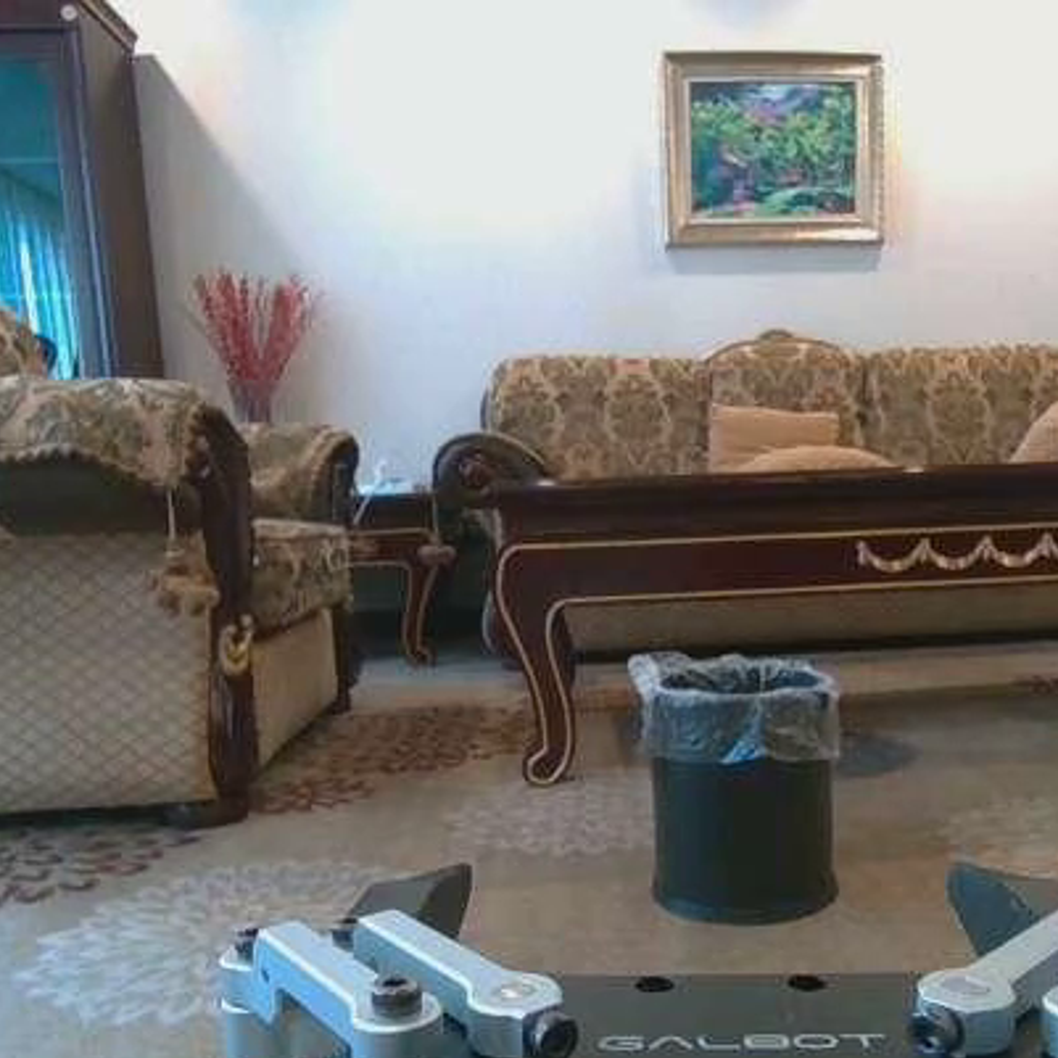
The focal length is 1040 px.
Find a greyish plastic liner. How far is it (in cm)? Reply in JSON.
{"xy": [729, 711], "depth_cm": 114.9}
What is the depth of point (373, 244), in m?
3.684
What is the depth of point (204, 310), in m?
3.476
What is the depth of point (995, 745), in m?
1.924
